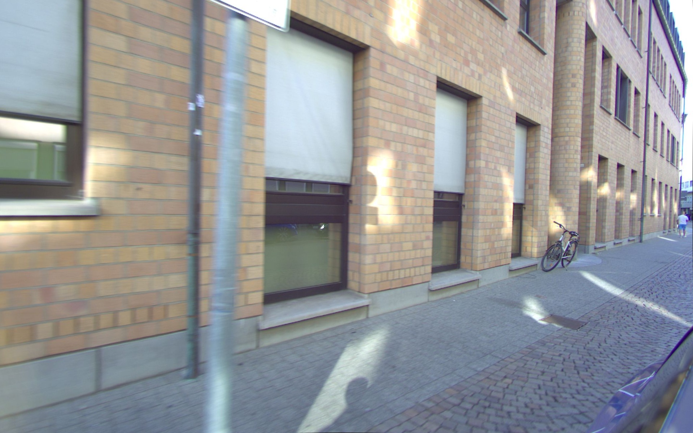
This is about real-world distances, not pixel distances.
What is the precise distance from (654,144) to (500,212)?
65.2ft

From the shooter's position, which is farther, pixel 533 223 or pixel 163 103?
pixel 533 223

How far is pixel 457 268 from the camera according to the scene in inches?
267

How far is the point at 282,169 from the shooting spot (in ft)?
13.7

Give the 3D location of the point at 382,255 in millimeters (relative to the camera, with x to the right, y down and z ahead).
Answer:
(551, 567, 4895)

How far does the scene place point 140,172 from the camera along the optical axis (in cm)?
296

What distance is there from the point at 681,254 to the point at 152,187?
17.3 meters

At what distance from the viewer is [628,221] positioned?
1618 cm

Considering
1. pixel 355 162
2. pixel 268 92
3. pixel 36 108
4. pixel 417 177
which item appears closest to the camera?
pixel 268 92

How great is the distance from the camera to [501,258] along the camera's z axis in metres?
7.32

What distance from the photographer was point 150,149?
9.84ft

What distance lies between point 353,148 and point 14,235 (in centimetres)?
358

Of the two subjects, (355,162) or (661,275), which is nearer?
(355,162)

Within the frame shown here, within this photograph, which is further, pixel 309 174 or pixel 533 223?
pixel 533 223

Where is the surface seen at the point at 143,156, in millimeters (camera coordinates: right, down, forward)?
(-1644, -447, 2975)

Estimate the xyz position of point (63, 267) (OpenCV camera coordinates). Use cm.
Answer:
(-206, 39, 265)

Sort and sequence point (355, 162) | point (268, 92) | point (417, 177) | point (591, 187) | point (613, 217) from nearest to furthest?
point (268, 92) < point (355, 162) < point (417, 177) < point (591, 187) < point (613, 217)

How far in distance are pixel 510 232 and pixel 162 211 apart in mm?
8259

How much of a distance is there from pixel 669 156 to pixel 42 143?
108 feet

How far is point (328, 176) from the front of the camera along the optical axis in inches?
183

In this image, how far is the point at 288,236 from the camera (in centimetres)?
458

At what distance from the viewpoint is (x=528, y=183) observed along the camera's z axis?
29.2 feet

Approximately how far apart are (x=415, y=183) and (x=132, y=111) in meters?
3.73
